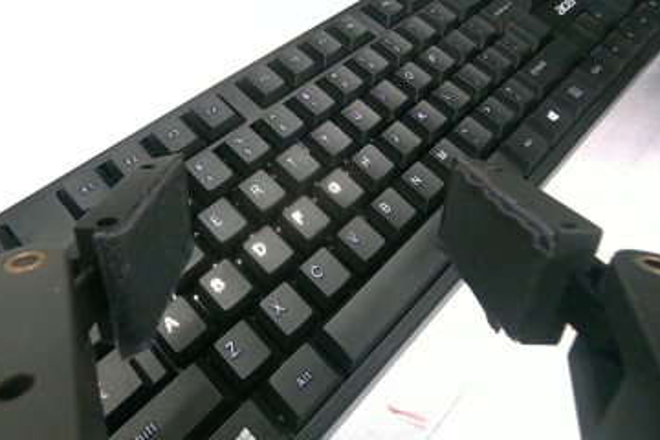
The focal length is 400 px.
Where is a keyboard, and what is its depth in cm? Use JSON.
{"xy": [319, 142], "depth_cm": 16.1}
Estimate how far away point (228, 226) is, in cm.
14.1
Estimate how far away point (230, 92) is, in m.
0.172
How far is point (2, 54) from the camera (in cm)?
19.3
